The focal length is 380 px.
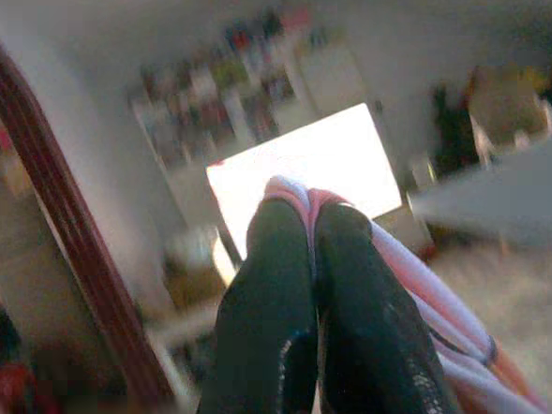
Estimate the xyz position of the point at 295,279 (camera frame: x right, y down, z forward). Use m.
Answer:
(0.003, 0.012, 0.064)

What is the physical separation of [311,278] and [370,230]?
0.084 ft

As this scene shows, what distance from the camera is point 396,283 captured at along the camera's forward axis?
0.216ft

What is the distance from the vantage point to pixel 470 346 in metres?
0.092

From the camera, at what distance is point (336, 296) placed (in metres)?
0.064

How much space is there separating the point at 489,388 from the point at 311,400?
0.055 meters

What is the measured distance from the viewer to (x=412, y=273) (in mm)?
100

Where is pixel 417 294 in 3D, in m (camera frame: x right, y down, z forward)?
(0.036, 0.023, 0.097)

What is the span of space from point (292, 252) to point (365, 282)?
14 millimetres

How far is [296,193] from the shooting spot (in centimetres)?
9.1

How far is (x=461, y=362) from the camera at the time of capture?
0.091 m

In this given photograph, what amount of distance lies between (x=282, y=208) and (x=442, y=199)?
0.815m

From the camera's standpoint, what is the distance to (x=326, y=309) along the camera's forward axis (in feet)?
0.215

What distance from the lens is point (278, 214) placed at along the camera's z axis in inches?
3.16

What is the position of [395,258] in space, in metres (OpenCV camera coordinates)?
(0.032, 0.014, 0.101)

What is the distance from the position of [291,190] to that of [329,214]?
0.013 metres

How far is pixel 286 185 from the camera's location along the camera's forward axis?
0.304 feet
